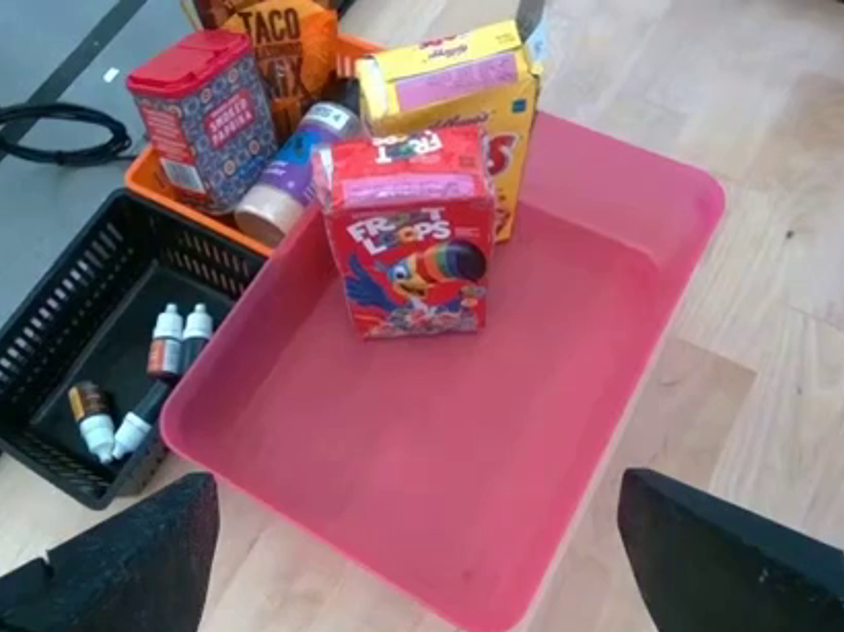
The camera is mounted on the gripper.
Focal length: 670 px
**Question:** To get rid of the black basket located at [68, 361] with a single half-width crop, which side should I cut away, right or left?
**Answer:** left

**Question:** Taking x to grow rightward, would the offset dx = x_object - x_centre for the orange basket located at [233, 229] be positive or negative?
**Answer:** negative

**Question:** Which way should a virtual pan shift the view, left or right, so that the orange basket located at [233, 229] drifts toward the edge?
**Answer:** right

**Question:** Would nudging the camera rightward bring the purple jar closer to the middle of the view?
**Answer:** no

